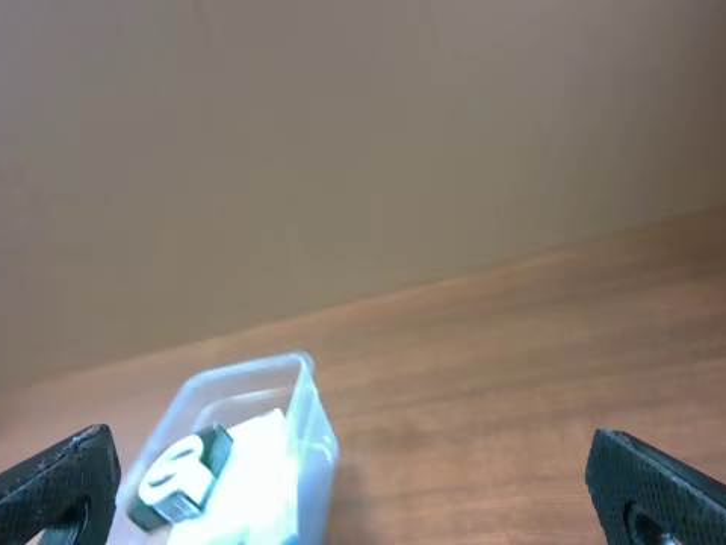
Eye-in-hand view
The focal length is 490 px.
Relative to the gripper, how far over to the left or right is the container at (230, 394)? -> The side offset from the fingertips to the container at (230, 394) works out to 12.9 centimetres to the left.
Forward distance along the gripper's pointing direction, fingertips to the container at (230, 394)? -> Along the gripper's pointing direction, the container at (230, 394) lies ahead of the fingertips by 29.6 centimetres.
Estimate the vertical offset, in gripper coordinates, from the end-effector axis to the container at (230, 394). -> The TCP, moving up or down in the gripper frame to center on the container at (230, 394), needs to go 22.4 centimetres down.
